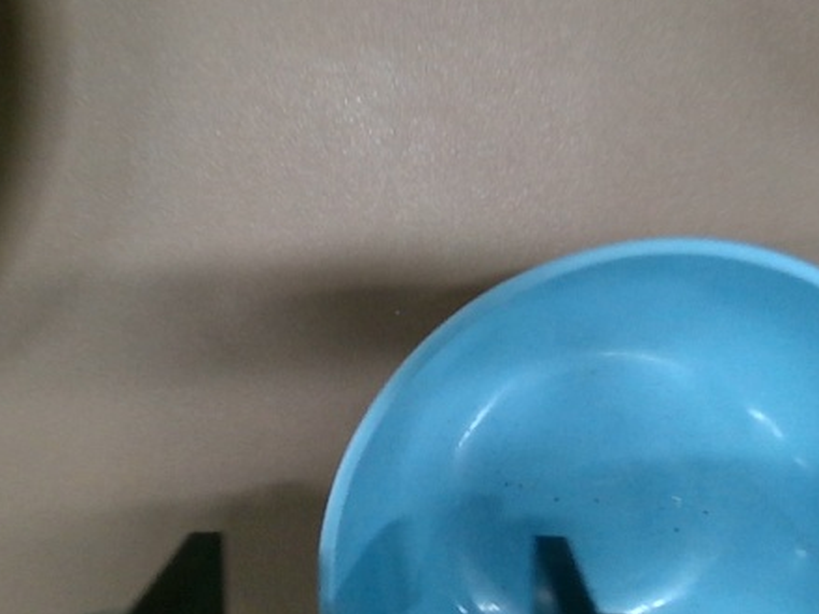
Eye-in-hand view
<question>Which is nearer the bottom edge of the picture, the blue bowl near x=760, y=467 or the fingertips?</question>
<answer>The fingertips are closer to the bottom edge than the blue bowl near x=760, y=467.</answer>
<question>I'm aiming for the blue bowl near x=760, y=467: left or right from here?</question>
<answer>Looks like right.</answer>
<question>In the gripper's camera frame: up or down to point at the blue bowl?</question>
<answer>That's a move up.</answer>
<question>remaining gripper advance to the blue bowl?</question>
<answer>Roughly 1.1 centimetres.</answer>
